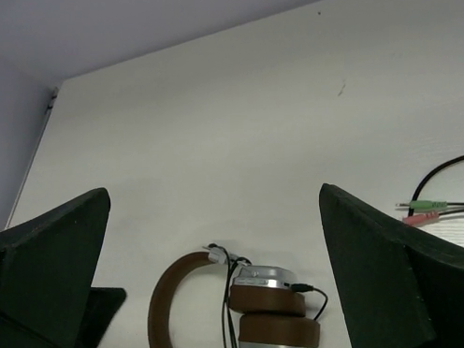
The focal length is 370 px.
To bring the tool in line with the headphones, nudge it right.
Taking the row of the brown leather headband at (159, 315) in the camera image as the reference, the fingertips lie above it.
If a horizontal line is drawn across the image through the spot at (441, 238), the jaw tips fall above it.
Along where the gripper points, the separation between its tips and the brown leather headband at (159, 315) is 0.052m.
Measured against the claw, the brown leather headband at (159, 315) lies left.
